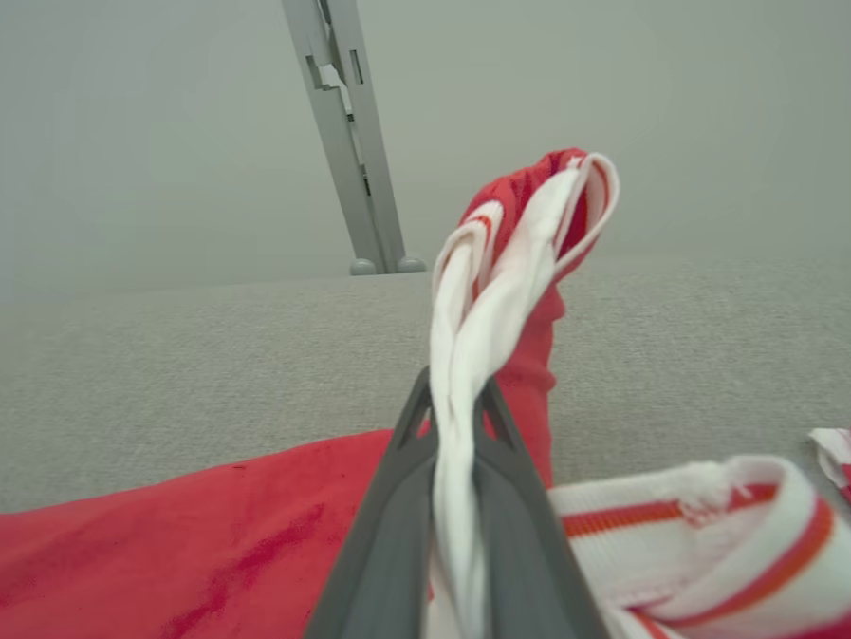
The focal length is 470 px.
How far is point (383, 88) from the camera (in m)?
0.549
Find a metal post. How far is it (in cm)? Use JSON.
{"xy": [344, 134], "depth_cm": 58.4}
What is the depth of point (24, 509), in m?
0.226
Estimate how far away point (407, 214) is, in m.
0.637
